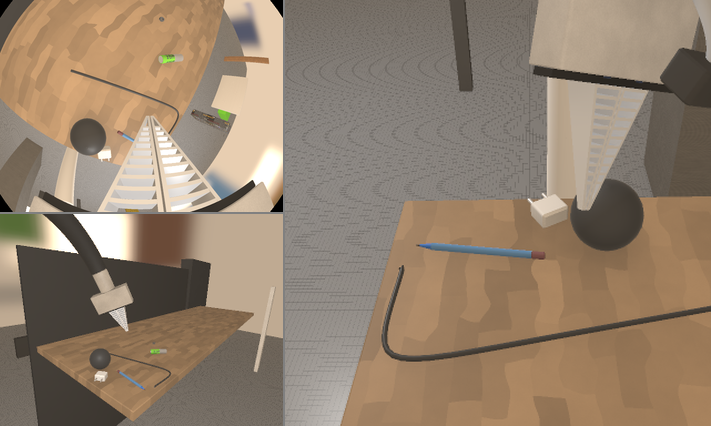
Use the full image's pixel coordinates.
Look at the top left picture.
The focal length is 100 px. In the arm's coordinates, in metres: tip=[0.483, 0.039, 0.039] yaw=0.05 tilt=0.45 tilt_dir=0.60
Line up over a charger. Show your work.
Charger: pixel (105, 153)
Where the gripper would land: (123, 98)
Error right in the image ≈ -0.058 m
Error up in the image ≈ -0.123 m
Image right, in the arm's axes = (cos(yaw), sin(yaw)) = (cos(0.05), sin(0.05)) = (0.999, 0.050)
Image up, in the arm's axes = (-sin(yaw), cos(yaw)) = (-0.050, 0.999)
Move = error right · image right + error up · image up = -0.058 · (0.999, 0.050) + (-0.123) · (-0.050, 0.999) = (-0.052, -0.126) m
Goal = tip + move = (0.483, 0.039) + (-0.052, -0.126) = (0.431, -0.087) m
Distance to move = √((-0.052)² + (-0.126)²) = 0.136 m
Lined up already (within 0.02 m)? 0.136 ≥ 0.02, so no
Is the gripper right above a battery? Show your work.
Battery: pixel (170, 58)
Where the gripper would land: (123, 98)
Error right in the image ≈ 0.110 m
Error up in the image ≈ 0.097 m
Image right, in the arm's axes = (cos(yaw), sin(yaw)) = (cos(0.05), sin(0.05)) = (0.999, 0.050)
Image up, in the arm's axes = (-sin(yaw), cos(yaw)) = (-0.050, 0.999)
Move = error right · image right + error up · image up = 0.110 · (0.999, 0.050) + 0.097 · (-0.050, 0.999) = (0.105, 0.102) m
Goal = tip + move = (0.483, 0.039) + (0.105, 0.102) = (0.588, 0.141) m
Distance to move = √(0.105² + 0.102²) = 0.146 m
Lined up (within 0.02 m)? 0.146 ≥ 0.02, so no
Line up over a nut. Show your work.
Nut: pixel (162, 18)
Where the gripper would land: (123, 98)
Error right in the image ≈ 0.103 m
Error up in the image ≈ 0.221 m
Image right, in the arm's axes = (cos(yaw), sin(yaw)) = (cos(0.05), sin(0.05)) = (0.999, 0.050)
Image up, in the arm's axes = (-sin(yaw), cos(yaw)) = (-0.050, 0.999)
Move = error right · image right + error up · image up = 0.103 · (0.999, 0.050) + 0.221 · (-0.050, 0.999) = (0.092, 0.226) m
Goal = tip + move = (0.483, 0.039) + (0.092, 0.226) = (0.575, 0.265) m
Distance to move = √(0.092² + 0.226²) = 0.244 m
Lined up already (within 0.02 m)? 0.244 ≥ 0.02, so no
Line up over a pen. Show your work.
Pen: pixel (125, 136)
Where the gripper would land: (123, 98)
Error right in the image ≈ -0.001 m
Error up in the image ≈ -0.091 m
Image right, in the arm's axes = (cos(yaw), sin(yaw)) = (cos(0.05), sin(0.05)) = (0.999, 0.050)
Image up, in the arm's axes = (-sin(yaw), cos(yaw)) = (-0.050, 0.999)
Move = error right · image right + error up · image up = -0.001 · (0.999, 0.050) + (-0.091) · (-0.050, 0.999) = (0.004, -0.091) m
Goal = tip + move = (0.483, 0.039) + (0.004, -0.091) = (0.487, -0.052) m
Distance to move = √(0.004² + (-0.091)²) = 0.091 m
Lined up already (within 0.02 m)? 0.091 ≥ 0.02, so no
